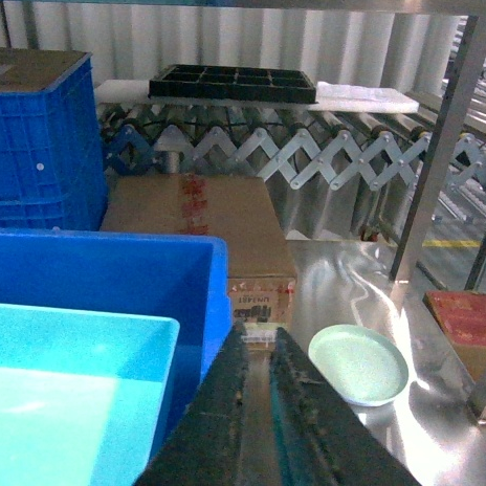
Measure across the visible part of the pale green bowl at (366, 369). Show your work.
Real size ≈ 18.2 cm
Endpoints: (325, 328), (394, 397)
Size in pixels = √((394 − 325)² + (397 − 328)²) = 98 px
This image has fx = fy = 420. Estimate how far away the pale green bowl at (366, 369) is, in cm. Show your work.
Distance = focal length × real size / size in pixels = 420 × 18.2 / 98 = 78.0 cm
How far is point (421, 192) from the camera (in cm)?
89.8
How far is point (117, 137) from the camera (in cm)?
110.6
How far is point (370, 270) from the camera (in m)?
1.045
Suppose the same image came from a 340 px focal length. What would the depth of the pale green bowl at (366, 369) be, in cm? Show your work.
Distance = focal length × real size / size in pixels = 340 × 18.2 / 98 = 63.1 cm
